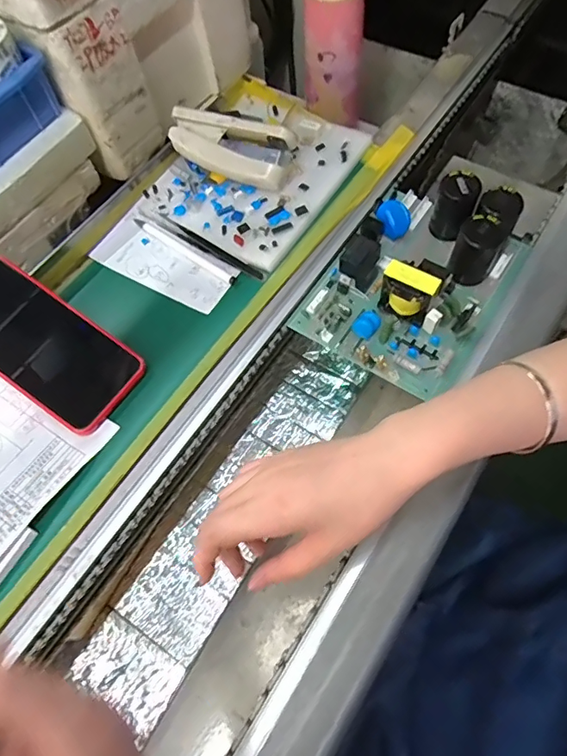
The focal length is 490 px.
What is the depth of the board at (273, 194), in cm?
48.2
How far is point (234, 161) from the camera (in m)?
0.442
